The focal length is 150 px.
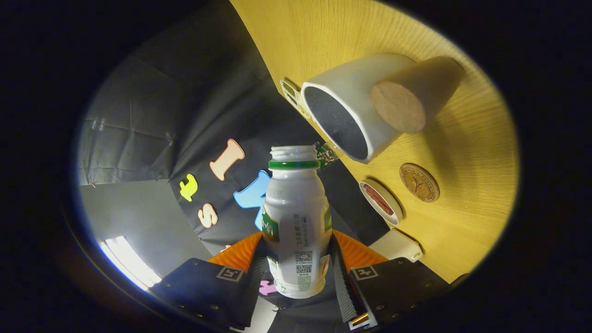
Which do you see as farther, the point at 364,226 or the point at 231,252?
the point at 364,226

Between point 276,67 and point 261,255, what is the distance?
1.652 ft

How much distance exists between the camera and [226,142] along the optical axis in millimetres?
850

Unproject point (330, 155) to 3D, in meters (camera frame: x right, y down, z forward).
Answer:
(0.081, -0.053, 0.406)

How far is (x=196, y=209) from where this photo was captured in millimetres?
913

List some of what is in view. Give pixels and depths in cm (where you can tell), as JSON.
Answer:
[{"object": "bottle", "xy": [296, 217], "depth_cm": 9.5}, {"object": "cup", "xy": [351, 106]}, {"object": "counter", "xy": [467, 152]}]

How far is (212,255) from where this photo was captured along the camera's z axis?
0.885 metres

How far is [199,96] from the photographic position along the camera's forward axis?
0.655m

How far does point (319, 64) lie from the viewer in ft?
0.610

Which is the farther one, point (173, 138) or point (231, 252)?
point (173, 138)

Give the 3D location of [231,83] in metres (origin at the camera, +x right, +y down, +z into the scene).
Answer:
(-0.404, -0.596, 0.669)

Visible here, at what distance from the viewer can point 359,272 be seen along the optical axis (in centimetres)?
6.1

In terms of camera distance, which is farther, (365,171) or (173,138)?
(173,138)

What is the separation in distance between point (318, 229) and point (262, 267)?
0.198 ft

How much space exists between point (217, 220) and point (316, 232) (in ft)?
3.362

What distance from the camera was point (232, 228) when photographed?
0.848 m

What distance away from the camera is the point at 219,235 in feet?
2.849

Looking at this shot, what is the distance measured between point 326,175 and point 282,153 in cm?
65.2
